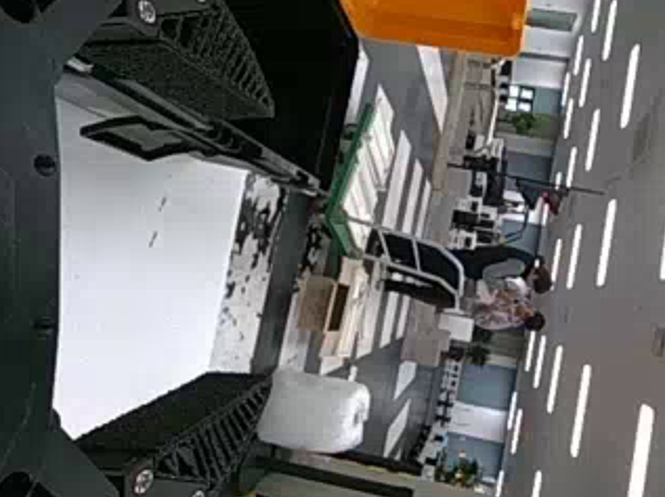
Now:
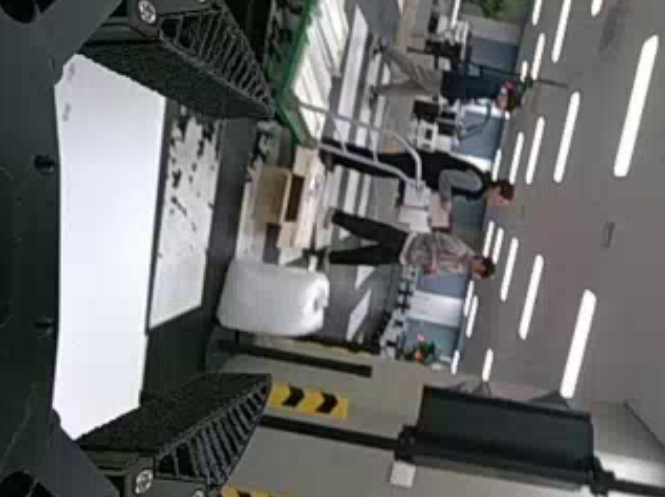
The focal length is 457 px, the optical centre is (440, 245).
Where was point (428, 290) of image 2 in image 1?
[470, 401]
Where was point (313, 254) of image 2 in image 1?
[354, 364]
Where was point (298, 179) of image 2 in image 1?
[343, 288]
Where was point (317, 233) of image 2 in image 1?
[359, 342]
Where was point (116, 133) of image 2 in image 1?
[191, 255]
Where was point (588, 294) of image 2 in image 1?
[646, 409]
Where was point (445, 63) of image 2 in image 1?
[483, 176]
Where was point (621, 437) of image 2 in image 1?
out of view
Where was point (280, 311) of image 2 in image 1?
[318, 425]
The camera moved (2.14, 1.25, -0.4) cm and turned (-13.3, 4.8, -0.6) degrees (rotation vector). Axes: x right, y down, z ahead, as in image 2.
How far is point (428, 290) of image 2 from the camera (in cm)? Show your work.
In image 1: (470, 401)
Lens distortion: small
Corrected for the turn = (470, 401) rotated by (13.3, -4.8, 0.6) degrees = (430, 289)
Shift in x = 430 - 428 = 2 px, too small to triangulate
Depth: about 1387.1 cm
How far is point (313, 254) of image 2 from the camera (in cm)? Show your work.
In image 1: (354, 364)
Lens distortion: small
Corrected for the turn = (354, 364) rotated by (13.3, -4.8, 0.6) degrees = (316, 255)
Shift in x = 316 - 313 = 3 px, too small to triangulate
Depth: about 438.1 cm
